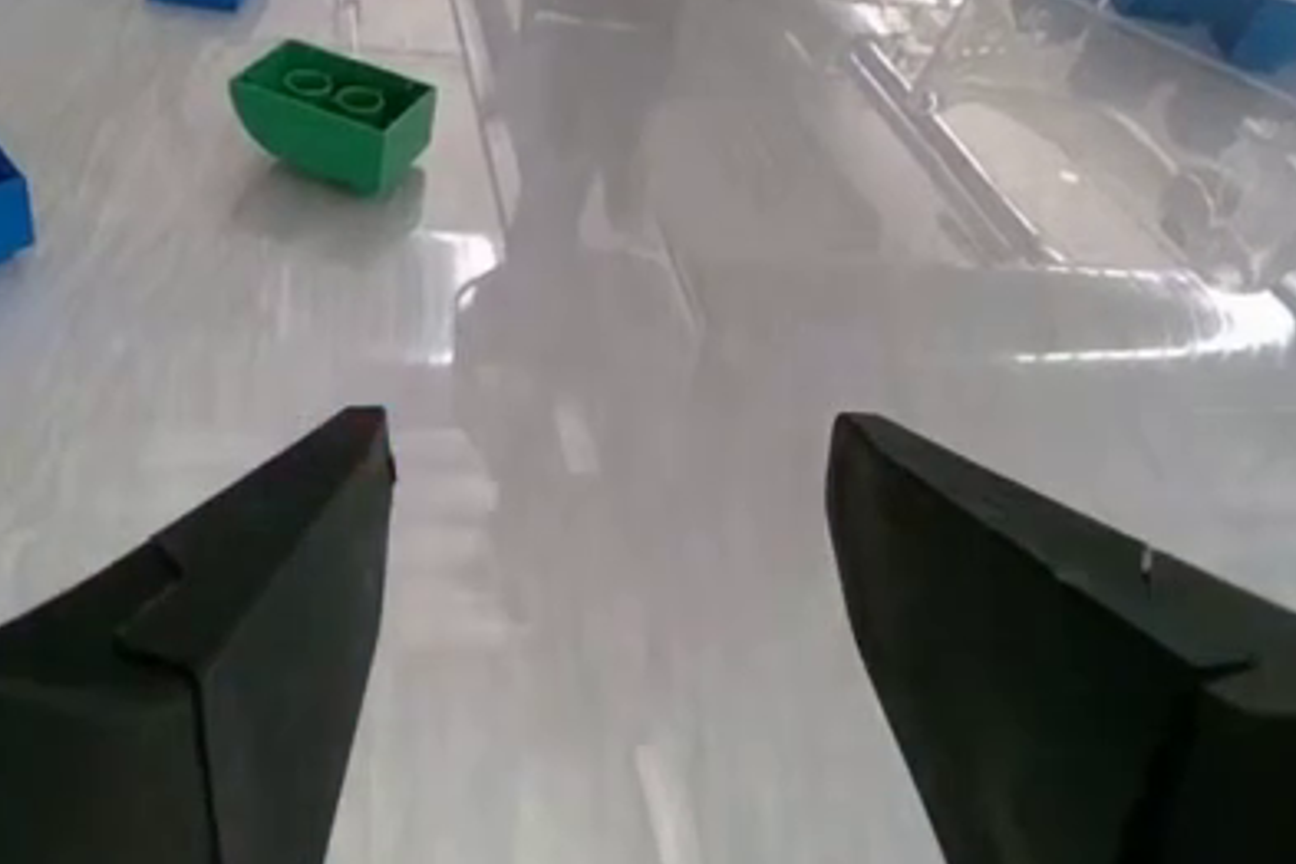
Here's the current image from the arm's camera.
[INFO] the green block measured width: 35 millimetres.
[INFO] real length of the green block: 55 millimetres.
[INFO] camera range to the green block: 282 millimetres.
